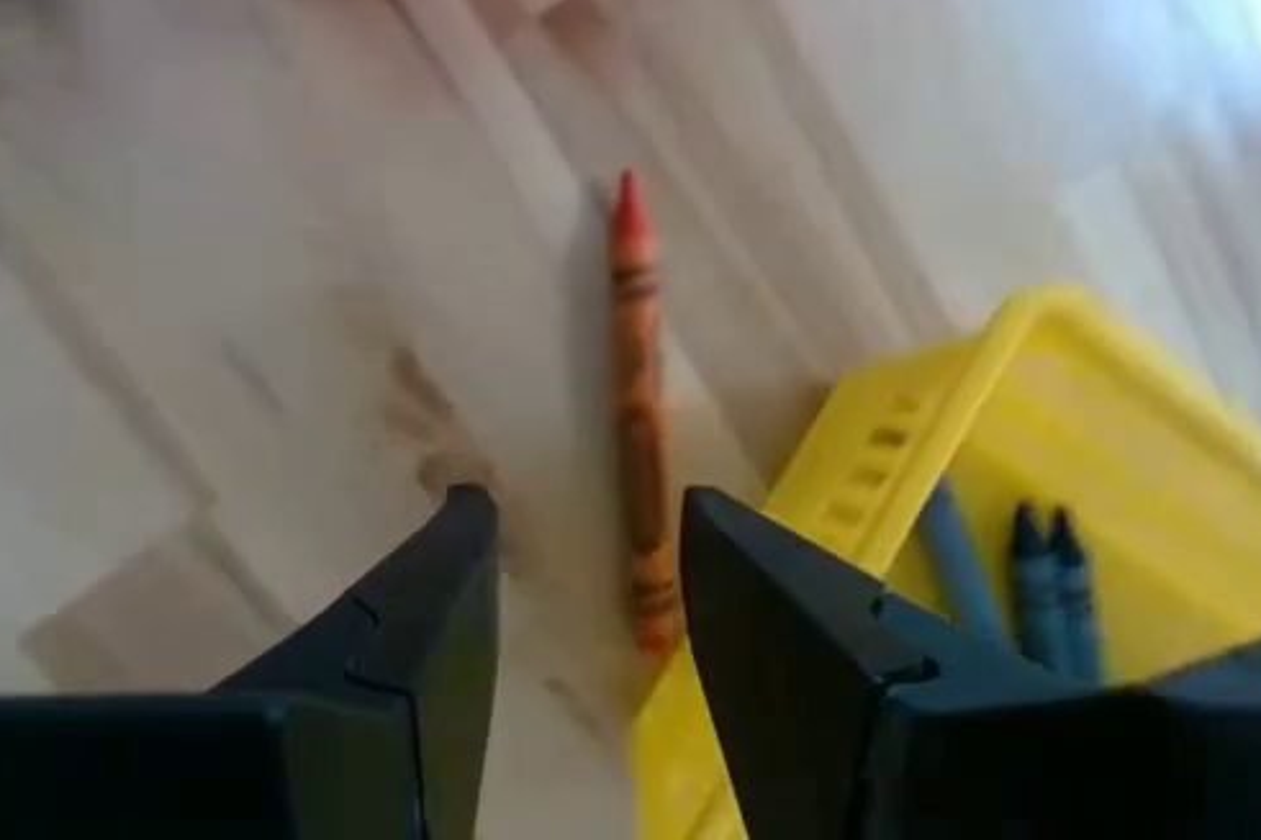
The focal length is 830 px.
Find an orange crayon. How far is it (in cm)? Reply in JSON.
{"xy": [643, 404], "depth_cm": 16.1}
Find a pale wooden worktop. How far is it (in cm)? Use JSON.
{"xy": [73, 301], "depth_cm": 14.7}
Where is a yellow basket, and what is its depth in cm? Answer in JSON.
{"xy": [1126, 430], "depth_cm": 13.8}
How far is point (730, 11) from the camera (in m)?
0.16
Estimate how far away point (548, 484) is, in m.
0.16
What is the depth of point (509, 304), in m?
0.16
